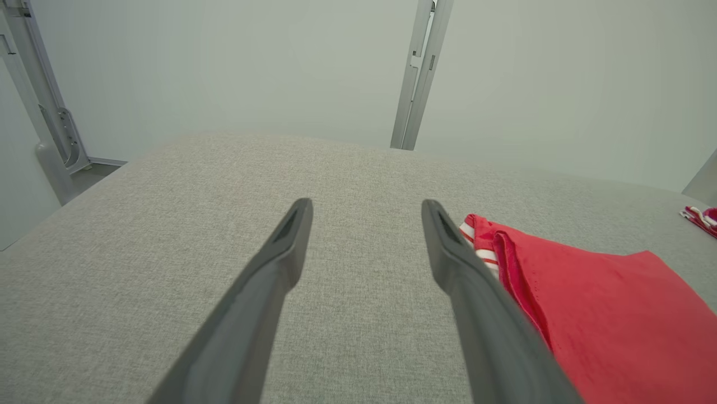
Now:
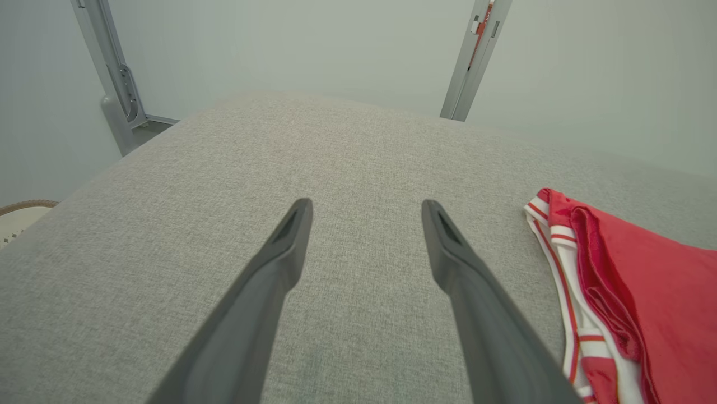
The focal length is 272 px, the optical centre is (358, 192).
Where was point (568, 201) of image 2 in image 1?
[490, 225]
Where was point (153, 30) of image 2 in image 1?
[94, 72]
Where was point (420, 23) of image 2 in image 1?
[362, 60]
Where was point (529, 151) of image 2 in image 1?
[464, 176]
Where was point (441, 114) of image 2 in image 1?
[391, 143]
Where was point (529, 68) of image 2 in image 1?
[465, 95]
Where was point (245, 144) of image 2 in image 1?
[182, 191]
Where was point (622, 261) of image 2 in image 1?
[537, 280]
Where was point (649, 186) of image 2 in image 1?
[572, 199]
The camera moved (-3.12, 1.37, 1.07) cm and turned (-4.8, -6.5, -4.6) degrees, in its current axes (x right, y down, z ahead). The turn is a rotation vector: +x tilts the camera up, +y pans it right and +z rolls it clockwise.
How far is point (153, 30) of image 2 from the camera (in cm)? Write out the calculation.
Same point in image 1: (94, 72)
Lens distortion: too large to triangulate
Depth by eye ≈ 76.4 cm
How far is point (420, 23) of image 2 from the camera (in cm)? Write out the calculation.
Same point in image 1: (362, 60)
Lens distortion: small
With the camera's turn undone = (362, 60) rotated by (4.8, 6.5, 4.6) degrees = (406, 31)
Shift in x = 406 − 420 = -14 px
Pixels from centre = 406 − 358 = 48 px
Depth = (focal length × move right − pixels from centre × move ahead) / shift = (272 × (-3.12) − 48 × 1.07) / (-14) = (-848.64 − 51.36) / (-14) = -900 / (-14) = 64.3 cm
